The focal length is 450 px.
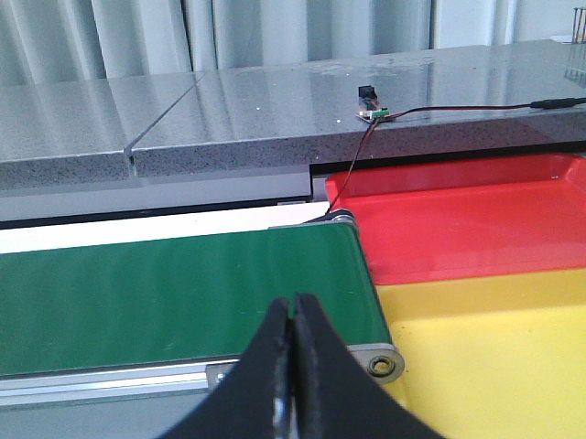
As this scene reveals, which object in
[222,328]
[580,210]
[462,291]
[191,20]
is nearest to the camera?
[222,328]

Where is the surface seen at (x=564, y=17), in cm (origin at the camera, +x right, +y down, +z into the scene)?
(67.4, -46.9, 111.4)

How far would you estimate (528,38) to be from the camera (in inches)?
44.65

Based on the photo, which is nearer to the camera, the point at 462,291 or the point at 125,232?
the point at 462,291

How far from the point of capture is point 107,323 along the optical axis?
0.305 metres

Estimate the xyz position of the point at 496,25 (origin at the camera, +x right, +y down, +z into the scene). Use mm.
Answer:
(508, -452, 1118)

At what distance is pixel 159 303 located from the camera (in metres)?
0.319

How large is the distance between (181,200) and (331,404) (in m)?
0.563

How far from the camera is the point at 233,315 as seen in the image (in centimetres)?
30.0

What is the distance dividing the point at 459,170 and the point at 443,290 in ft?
0.854

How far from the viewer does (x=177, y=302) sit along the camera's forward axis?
31.7 centimetres

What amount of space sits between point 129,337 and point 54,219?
0.397m

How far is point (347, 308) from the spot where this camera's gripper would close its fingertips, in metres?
0.184

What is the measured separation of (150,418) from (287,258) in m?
0.144

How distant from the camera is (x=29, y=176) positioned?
0.567m

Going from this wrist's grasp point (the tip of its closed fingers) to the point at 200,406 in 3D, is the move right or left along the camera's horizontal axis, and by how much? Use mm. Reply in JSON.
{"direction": "left", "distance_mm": 16}

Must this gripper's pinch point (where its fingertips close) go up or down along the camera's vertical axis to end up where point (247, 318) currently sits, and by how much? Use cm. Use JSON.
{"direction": "down", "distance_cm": 4.0}

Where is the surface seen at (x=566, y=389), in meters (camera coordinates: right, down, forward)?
(0.184, 0.120, 0.303)

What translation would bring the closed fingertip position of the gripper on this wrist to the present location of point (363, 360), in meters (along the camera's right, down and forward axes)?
(0.039, 0.056, 0.146)

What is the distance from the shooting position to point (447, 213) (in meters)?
0.540

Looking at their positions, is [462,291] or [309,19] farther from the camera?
[309,19]

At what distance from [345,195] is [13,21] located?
103.2 centimetres

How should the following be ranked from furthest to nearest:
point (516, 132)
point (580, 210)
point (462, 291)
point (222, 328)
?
point (516, 132), point (580, 210), point (462, 291), point (222, 328)

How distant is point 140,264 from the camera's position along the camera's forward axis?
365 mm

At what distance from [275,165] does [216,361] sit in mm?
338

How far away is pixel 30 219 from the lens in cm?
61.5

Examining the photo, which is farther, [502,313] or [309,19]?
[309,19]
